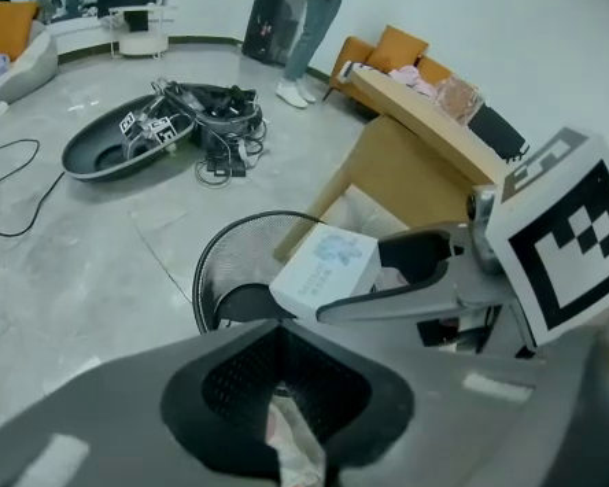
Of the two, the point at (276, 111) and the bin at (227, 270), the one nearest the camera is the bin at (227, 270).
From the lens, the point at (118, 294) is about 356 mm away.
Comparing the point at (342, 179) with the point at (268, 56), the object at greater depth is the point at (268, 56).
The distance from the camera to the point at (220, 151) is 664 mm.
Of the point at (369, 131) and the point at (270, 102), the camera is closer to the point at (369, 131).
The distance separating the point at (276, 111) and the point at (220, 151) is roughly 613 mm.
